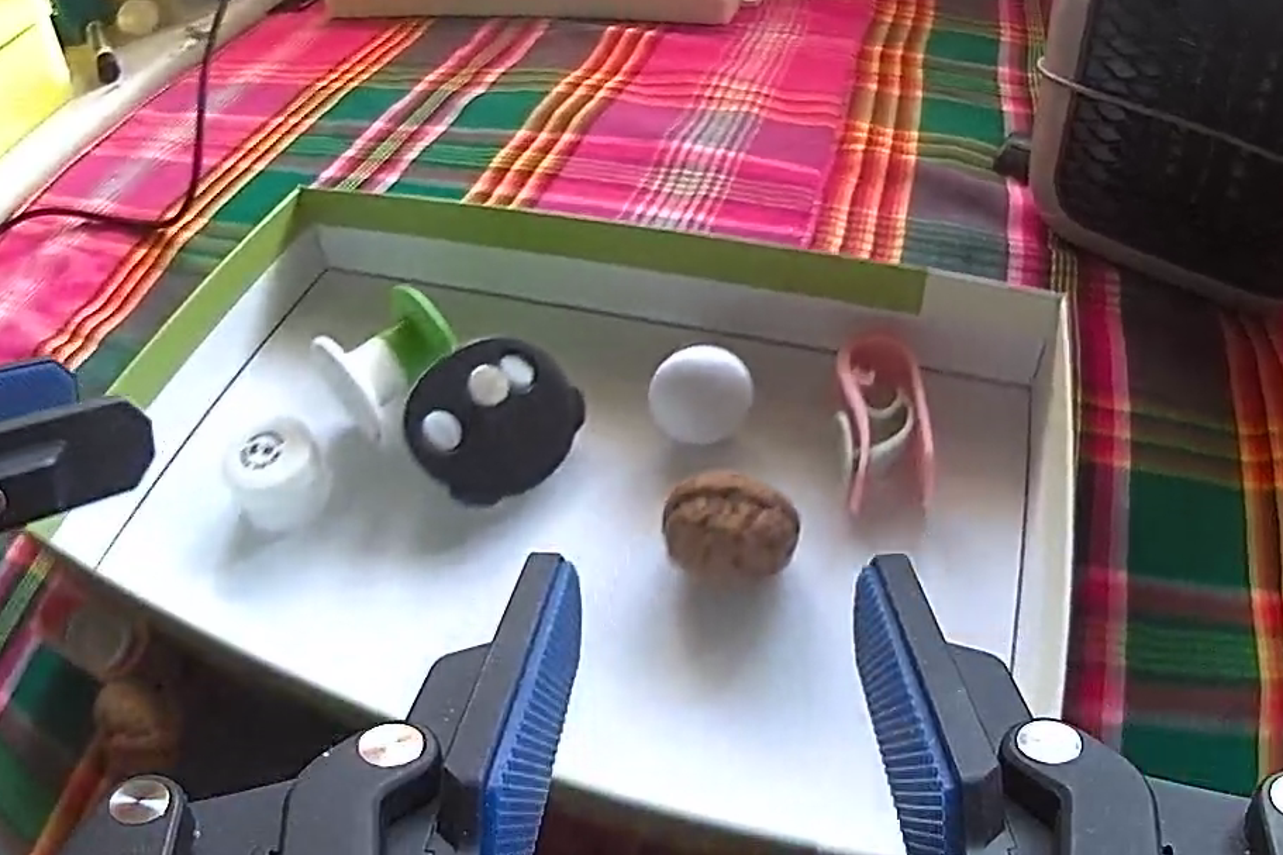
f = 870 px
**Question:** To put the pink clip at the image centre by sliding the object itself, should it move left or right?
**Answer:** left

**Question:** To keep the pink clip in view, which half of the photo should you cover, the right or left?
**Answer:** left

